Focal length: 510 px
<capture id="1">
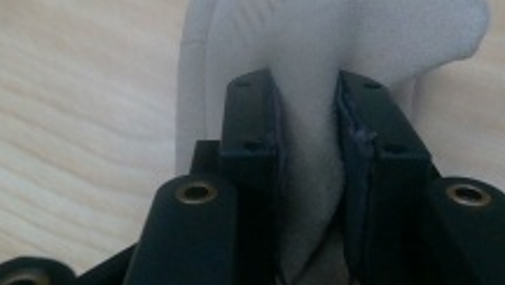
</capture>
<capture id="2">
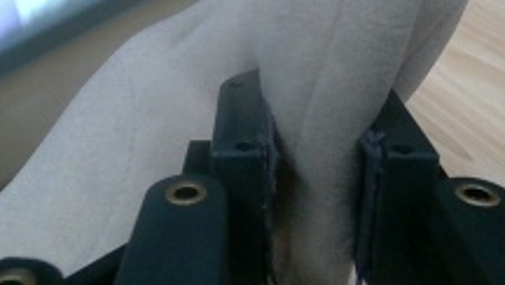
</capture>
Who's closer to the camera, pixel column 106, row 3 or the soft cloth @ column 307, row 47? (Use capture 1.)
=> Of the soft cloth @ column 307, row 47 and pixel column 106, row 3, the one nearer the lens is the soft cloth @ column 307, row 47.
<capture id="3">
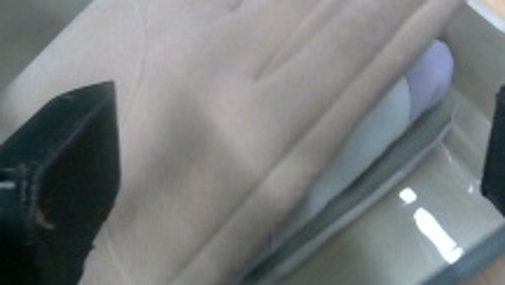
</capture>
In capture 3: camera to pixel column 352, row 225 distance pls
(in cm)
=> From the lens, pixel column 352, row 225 is about 21.7 centimeters away.
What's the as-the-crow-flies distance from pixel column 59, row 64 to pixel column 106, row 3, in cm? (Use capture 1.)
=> Measured point to point, pixel column 59, row 64 and pixel column 106, row 3 are 3.3 centimeters apart.
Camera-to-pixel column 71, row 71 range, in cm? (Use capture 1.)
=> Along the camera's viewing axis, pixel column 71, row 71 is 18.9 centimeters out.
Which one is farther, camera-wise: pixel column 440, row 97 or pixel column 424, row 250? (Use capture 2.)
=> For pixel column 440, row 97 versus pixel column 424, row 250, the deeper object is pixel column 440, row 97.
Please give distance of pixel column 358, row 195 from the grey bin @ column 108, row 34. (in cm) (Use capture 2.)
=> The direct distance between pixel column 358, row 195 and the grey bin @ column 108, row 34 works out to 16.9 centimeters.
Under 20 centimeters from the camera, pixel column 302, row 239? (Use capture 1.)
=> Yep.
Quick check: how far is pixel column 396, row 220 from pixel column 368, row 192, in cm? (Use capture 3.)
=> Pixel column 396, row 220 and pixel column 368, row 192 are 2.1 centimeters apart.
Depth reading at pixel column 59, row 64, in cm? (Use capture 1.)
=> The distance from the camera to pixel column 59, row 64 is 19.1 centimeters.
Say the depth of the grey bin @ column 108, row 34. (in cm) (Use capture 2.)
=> Along the camera's viewing axis, the grey bin @ column 108, row 34 is 22.2 centimeters out.
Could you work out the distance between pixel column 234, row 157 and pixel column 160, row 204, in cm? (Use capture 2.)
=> The distance separating pixel column 234, row 157 and pixel column 160, row 204 is roughly 1.3 centimeters.
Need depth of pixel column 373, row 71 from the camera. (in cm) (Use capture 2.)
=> The camera sees pixel column 373, row 71 at a depth of 8.1 centimeters.
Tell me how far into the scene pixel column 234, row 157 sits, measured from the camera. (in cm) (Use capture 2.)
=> The camera is separated from pixel column 234, row 157 by 7.4 centimeters.
